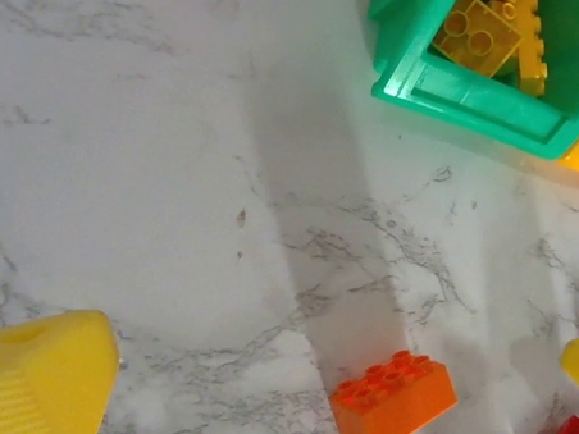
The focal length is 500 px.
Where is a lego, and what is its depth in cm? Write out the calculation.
Position in the image: (378, 409)
Endpoints: (341, 432), (442, 365)
Size in the image = sqrt((442 - 341)^2 + (432 - 365)^2) = 121 px
Physical size: about 5.5 cm
Distance from the camera = focal length * physical size / size in the image = 500 * 5.5 / 121 = 22.7 cm
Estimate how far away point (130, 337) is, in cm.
19.7
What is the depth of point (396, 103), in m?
0.240
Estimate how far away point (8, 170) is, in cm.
18.5
